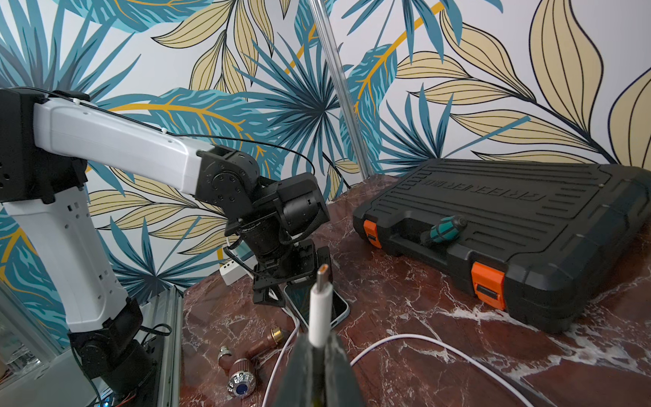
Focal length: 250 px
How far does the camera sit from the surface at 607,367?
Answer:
approx. 25.7 cm
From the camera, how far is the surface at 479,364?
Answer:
approx. 29.2 cm
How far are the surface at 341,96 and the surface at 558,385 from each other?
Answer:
approx. 82.0 cm
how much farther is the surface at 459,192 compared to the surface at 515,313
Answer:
approx. 15.9 cm
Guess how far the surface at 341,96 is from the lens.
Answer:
approx. 87.4 cm
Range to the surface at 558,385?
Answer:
approx. 25.7 cm
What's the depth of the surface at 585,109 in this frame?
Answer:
approx. 41.2 cm
